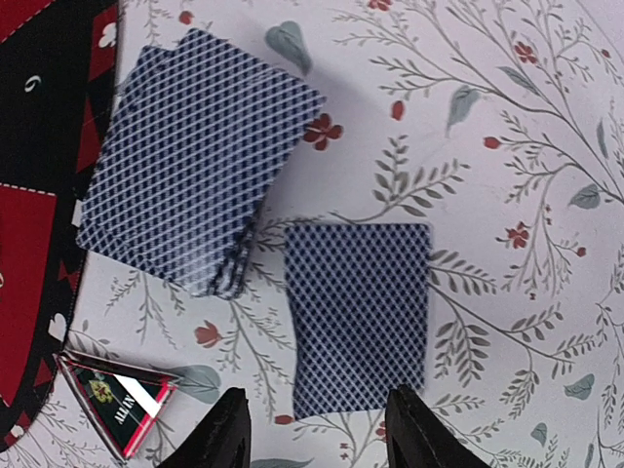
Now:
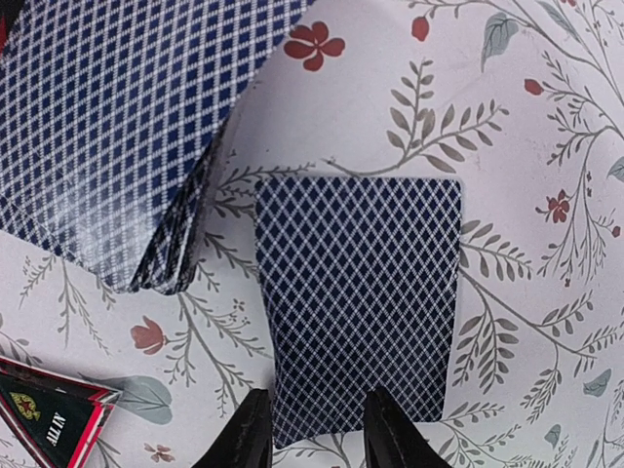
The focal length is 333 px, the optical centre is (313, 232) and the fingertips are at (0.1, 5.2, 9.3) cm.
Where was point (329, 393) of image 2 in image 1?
[335, 379]
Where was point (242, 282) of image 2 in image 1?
[275, 295]
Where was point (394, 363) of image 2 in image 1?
[383, 358]
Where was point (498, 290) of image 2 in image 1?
[467, 302]
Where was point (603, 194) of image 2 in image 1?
[564, 222]
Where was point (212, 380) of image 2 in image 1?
[252, 367]
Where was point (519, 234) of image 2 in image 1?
[481, 259]
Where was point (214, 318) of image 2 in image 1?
[256, 321]
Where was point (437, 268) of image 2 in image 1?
[413, 287]
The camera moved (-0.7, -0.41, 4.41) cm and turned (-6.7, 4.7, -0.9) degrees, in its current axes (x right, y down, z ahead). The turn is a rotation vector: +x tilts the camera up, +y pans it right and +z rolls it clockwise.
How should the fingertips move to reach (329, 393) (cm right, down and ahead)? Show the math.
Same point in image 1: (335, 379)
Lens distortion: significant, but it mostly cancels in the depth
With the camera's turn undone = (335, 379) rotated by (6.7, -4.7, 0.9) degrees = (305, 334)
Disparity in y = 334 - 393 = -59 px
Pixels from centre = 334 - 232 = 102 px
Depth = (focal length × move down - pixels from centre × move ahead) / disparity = (333 × (-0.41) - 102 × 4.41) / (-59) = (-136.53 - 449.82) / (-59) = -586.35 / (-59) = 9.9 cm
Right of the camera ≈ 0.5 cm
Down from the camera ≈ 5.2 cm
Offset = (right, down, depth) - fingertips = (0.5, 5.2, 9.9) - (0.1, 5.2, 9.3) = (0.4, 0.0, 0.6) cm
Between the fingers? maybe
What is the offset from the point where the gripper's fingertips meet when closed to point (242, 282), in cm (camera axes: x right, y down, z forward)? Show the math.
Same point in image 1: (275, 295)
Lens distortion: small
With the camera's turn undone = (275, 295) rotated by (6.7, -4.7, 0.9) degrees = (247, 255)
Disparity in y = 255 - 282 = -27 px
Pixels from centre = 255 - 232 = 23 px
Depth = (focal length × move down - pixels from centre × move ahead) / disparity = (333 × (-0.41) - 23 × 4.41) / (-27) = (-136.53 - 101.43) / (-27) = -237.96 / (-27) = 8.8 cm
Right of the camera = (x - centre x) × depth / focal length = (242 - 313) × 8.8 / 333 = -1.9 cm
Down from the camera = (y - centre y) × depth / focal length = (282 - 232) × 8.8 / 333 = 1.3 cm
Offset = (right, down, depth) - fingertips = (-1.9, 1.3, 8.8) - (0.1, 5.2, 9.3) = (-2.0, -3.9, -0.5) cm
Between the fingers? no
